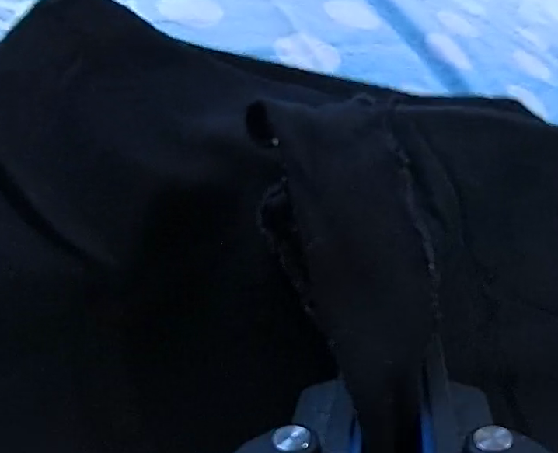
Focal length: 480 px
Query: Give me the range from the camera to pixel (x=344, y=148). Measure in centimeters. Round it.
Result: 12cm.
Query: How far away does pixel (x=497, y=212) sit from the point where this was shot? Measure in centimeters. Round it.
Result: 17cm.
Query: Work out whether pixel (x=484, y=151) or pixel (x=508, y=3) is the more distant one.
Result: Pixel (x=508, y=3).
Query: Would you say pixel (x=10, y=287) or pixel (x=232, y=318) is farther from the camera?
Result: Pixel (x=232, y=318).
